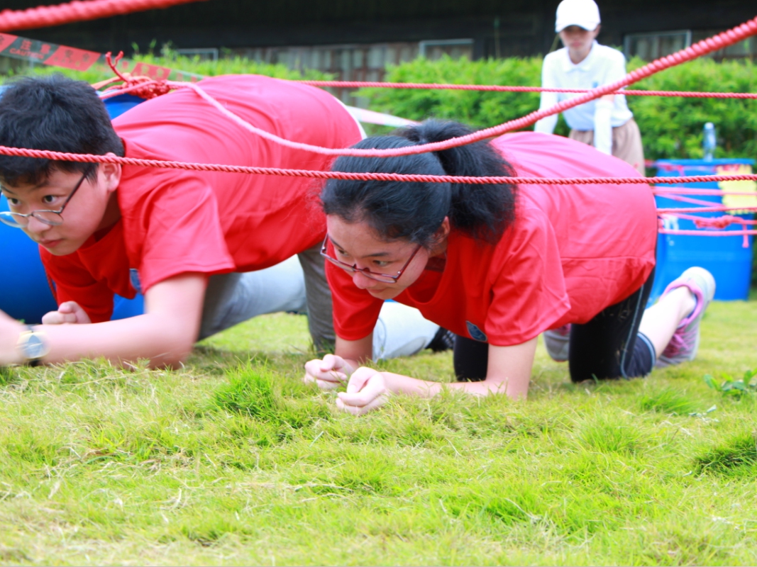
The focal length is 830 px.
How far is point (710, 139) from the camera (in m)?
6.613
